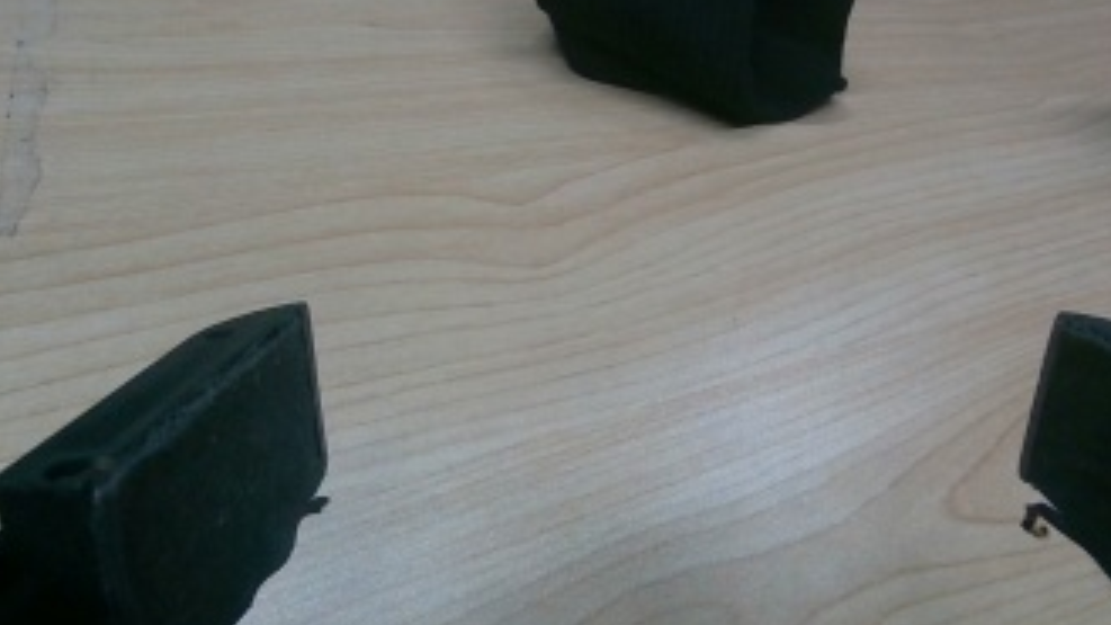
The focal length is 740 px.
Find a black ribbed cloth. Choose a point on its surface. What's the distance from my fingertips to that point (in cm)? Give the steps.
Where the fingertips would meet: at (667, 360), depth ≈ 11.4 cm
Black ribbed cloth: at (697, 18), depth ≈ 22.9 cm
Ahead = object depth − fingertip depth = 22.9 − 11.4 = 11.5 cm
Right of the fingertips ≈ 1.9 cm
Down from the fingertips ≈ -9.9 cm
Total distance = √(ahead² + right² + down²) = √(11.5² + 1.9² + (-9.9)²) = 15.3 cm
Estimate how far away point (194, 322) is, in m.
0.160
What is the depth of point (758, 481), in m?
0.150
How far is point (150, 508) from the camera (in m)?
0.059
